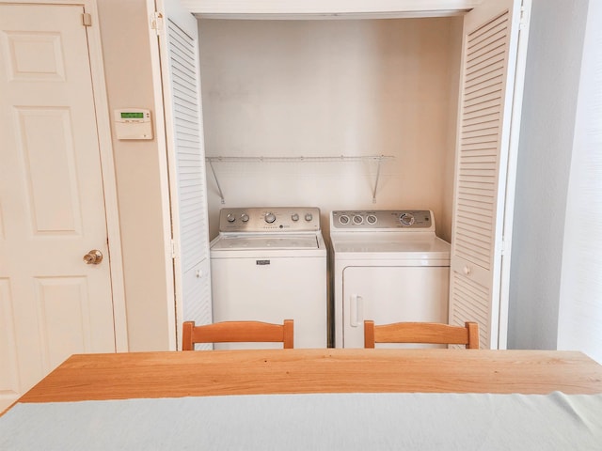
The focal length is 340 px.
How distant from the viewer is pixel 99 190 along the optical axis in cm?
174

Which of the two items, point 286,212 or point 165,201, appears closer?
point 165,201

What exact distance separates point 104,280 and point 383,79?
226cm

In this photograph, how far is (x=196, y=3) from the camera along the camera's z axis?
1.66 m

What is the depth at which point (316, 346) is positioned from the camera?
2.10 metres

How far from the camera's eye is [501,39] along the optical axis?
56.7 inches

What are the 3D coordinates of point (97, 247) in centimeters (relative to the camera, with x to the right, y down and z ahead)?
(-107, 12, 177)

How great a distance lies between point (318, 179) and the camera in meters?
2.61

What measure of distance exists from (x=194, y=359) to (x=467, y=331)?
0.87 metres

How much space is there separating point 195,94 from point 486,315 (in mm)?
1844

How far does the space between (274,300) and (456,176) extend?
1259 millimetres

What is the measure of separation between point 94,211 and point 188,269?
607 millimetres

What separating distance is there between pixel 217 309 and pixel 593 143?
1982mm

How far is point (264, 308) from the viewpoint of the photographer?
206 centimetres

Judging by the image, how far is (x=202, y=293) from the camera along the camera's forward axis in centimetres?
186

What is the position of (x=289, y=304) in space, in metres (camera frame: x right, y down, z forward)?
(-0.07, 0.48, 2.05)

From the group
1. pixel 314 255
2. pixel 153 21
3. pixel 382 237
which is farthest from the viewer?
pixel 382 237

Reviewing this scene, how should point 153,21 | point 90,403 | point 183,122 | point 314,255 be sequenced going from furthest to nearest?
point 314,255 → point 183,122 → point 153,21 → point 90,403

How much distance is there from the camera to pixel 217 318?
207 centimetres

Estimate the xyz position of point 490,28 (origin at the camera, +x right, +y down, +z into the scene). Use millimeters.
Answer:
(854, -888, 1520)

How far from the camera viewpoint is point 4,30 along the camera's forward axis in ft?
5.26

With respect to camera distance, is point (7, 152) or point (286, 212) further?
point (286, 212)

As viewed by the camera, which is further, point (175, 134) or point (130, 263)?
point (130, 263)
